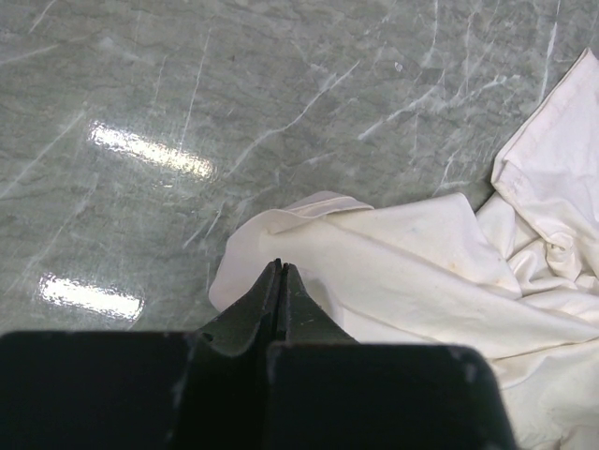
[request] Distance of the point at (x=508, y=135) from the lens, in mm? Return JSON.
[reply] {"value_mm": 320}
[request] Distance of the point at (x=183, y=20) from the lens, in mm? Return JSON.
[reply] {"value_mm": 235}
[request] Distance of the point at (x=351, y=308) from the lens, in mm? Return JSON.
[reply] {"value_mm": 261}
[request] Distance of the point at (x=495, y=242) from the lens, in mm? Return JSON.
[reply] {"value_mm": 303}
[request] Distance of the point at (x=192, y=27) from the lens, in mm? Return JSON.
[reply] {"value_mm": 237}
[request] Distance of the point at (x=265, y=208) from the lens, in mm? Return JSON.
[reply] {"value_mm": 258}
